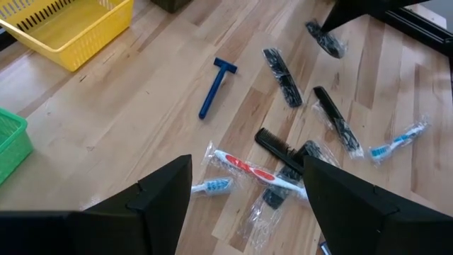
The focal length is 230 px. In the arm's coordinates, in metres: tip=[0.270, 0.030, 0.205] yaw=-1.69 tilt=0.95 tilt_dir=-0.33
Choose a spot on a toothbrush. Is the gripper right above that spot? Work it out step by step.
Toothbrush: pixel (225, 158)
Going straight down, the gripper lands at: (191, 233)
Gap right in the picture ≈ 0.036 m
Gap up in the picture ≈ 0.094 m
Picture right, in the arm's axes = (cos(yaw), sin(yaw)) = (cos(-1.69), sin(-1.69)) = (-0.119, -0.993)
Picture up, in the arm's axes = (-sin(yaw), cos(yaw)) = (0.993, -0.119)
Move = gap right × picture right + gap up × picture up = 0.036 × (-0.119, -0.993) + 0.094 × (0.993, -0.119) = (0.089, -0.047) m
Goal = tip + move = (0.270, 0.030) + (0.089, -0.047) = (0.359, -0.017) m
Distance to move = √(0.089² + (-0.047)²) = 0.101 m
Lined up (within 0.02 m)? 0.101 ≥ 0.02, so no
